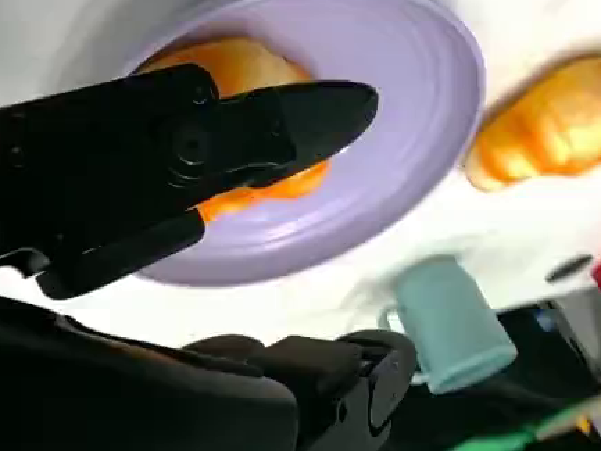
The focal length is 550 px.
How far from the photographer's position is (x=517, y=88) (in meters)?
0.307

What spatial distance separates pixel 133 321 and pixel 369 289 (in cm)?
19.7

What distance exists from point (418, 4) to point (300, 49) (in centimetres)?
4.9

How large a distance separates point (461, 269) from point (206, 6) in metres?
0.348

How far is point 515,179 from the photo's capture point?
334mm

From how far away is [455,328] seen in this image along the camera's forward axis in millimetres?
434

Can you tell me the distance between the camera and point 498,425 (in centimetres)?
94.1

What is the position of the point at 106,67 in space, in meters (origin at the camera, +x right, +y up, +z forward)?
(-0.071, 0.058, 0.206)

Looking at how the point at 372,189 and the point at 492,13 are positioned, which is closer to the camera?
the point at 492,13

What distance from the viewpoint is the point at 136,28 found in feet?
0.651

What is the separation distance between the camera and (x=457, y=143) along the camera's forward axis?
290 millimetres

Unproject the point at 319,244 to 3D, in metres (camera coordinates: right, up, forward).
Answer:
(0.012, -0.013, 0.338)

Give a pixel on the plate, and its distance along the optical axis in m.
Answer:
(421,86), 0.269 m

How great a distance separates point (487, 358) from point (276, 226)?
231 mm

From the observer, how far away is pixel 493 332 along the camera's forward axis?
1.426 ft

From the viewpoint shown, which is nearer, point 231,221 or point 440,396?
point 231,221

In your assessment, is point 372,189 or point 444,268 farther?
point 444,268

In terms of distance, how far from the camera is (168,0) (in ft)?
0.640

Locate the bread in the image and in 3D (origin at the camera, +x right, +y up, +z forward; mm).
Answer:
[242,65], at (-20, 56, 197)
